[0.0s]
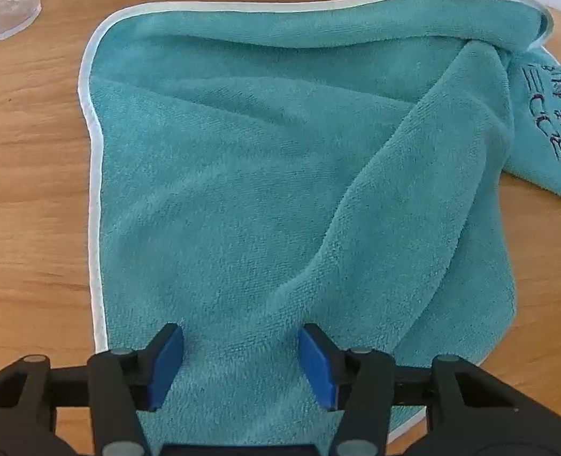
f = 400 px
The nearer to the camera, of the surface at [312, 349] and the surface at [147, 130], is the surface at [312, 349].
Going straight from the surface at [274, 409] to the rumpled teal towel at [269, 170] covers 114 mm.
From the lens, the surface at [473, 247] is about 187 mm away.
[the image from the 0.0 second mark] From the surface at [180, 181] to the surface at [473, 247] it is 152 mm.
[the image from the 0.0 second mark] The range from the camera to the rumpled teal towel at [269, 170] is 199 mm.
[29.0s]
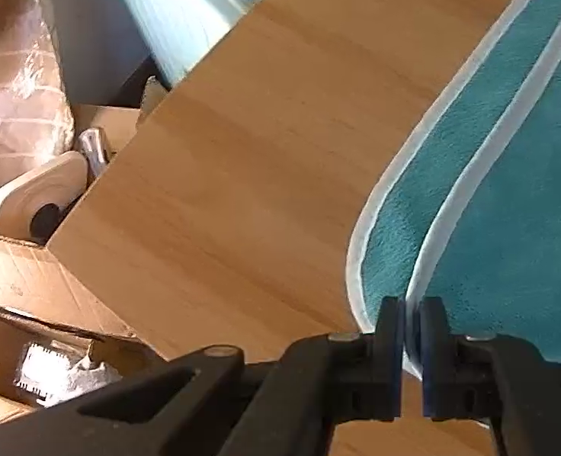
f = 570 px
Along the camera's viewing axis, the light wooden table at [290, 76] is 242 mm out.
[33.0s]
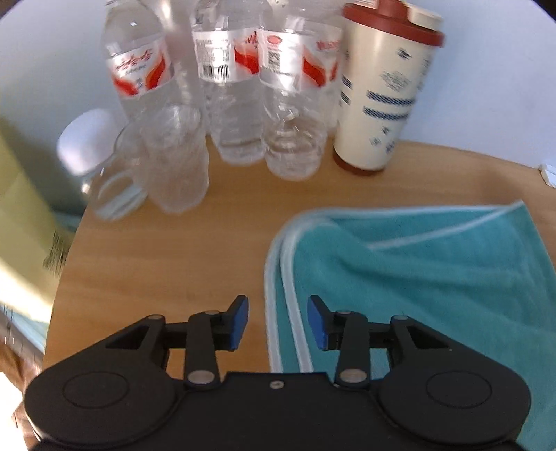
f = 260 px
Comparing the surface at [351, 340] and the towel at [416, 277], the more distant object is the towel at [416, 277].
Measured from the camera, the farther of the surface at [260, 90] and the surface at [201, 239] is the surface at [201, 239].
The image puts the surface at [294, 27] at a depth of 144 mm.
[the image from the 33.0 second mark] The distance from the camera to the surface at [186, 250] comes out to 238 mm.
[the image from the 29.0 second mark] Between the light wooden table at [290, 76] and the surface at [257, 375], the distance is 173 mm.
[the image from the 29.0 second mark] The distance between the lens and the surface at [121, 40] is 822 mm.
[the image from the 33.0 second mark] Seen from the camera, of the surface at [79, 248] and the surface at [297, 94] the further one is the surface at [79, 248].
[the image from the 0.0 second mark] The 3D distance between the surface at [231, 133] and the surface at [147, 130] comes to 47 mm.
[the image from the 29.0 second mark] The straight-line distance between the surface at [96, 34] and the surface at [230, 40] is 598 mm.
